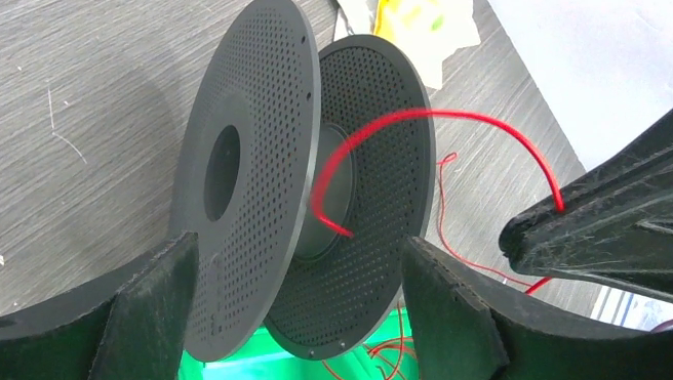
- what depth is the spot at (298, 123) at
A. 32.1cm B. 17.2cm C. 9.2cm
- B. 17.2cm
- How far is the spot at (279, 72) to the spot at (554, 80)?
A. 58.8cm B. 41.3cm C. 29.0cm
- A. 58.8cm
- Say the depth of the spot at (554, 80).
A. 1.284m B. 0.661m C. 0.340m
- B. 0.661m
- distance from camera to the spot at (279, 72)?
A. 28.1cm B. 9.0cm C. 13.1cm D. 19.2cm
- D. 19.2cm
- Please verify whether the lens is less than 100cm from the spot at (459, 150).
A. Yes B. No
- A. Yes
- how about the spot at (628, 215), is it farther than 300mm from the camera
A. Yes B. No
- B. No
